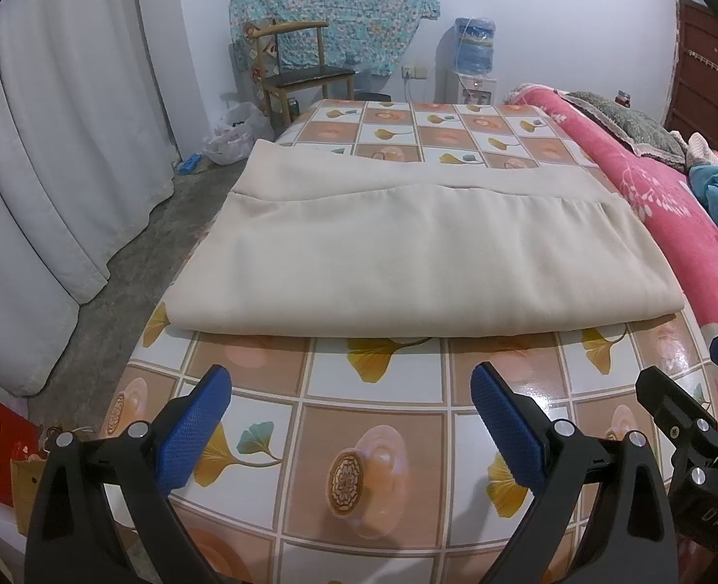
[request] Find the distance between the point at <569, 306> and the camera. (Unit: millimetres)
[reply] 185 millimetres
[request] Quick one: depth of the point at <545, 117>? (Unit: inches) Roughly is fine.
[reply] 19 inches
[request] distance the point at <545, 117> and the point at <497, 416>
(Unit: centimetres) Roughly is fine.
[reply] 70 centimetres
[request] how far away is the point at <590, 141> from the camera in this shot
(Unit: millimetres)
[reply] 416 millimetres
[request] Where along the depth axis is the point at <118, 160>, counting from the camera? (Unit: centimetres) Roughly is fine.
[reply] 96 centimetres
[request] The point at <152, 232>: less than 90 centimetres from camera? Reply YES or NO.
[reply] NO
